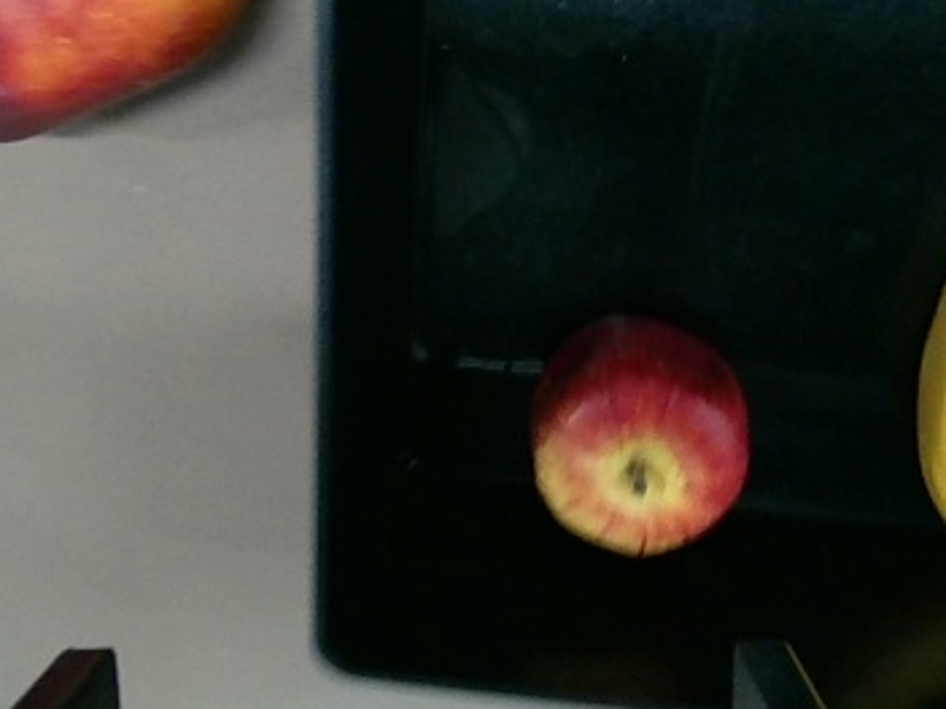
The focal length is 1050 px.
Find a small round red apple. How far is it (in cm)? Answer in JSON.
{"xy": [642, 432], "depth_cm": 31.3}
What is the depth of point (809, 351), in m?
0.36
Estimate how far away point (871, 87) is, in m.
0.33
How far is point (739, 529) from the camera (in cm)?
38.3
